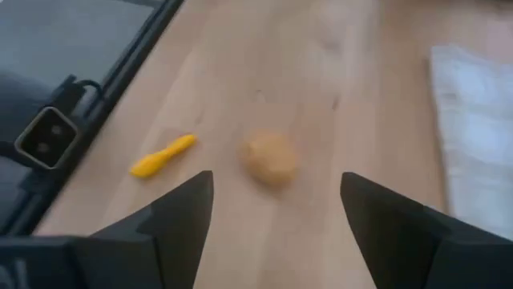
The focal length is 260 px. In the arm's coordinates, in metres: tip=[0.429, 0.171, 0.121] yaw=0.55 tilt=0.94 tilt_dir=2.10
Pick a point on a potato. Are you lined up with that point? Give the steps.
Potato: pixel (271, 159)
Where the gripper would land, going straight down: (264, 249)
Error right in the picture: about 0.005 m
Error up in the picture: about 0.066 m
Picture right, in the arm's axes = (cos(yaw), sin(yaw)) = (cos(0.55), sin(0.55)) = (0.853, 0.523)
Picture up, in the arm's axes = (-sin(yaw), cos(yaw)) = (-0.523, 0.853)
Move = error right * picture right + error up * picture up = 0.005 * (0.853, 0.523) + 0.066 * (-0.523, 0.853) = (-0.030, 0.059) m
New position = tip + move = (0.429, 0.171) + (-0.030, 0.059) = (0.399, 0.230) m
Length of the move = sqrt((-0.030)^2 + 0.059^2) = 0.066 m
Lined up (within 0.02 m)? 0.066 >= 0.02, so no
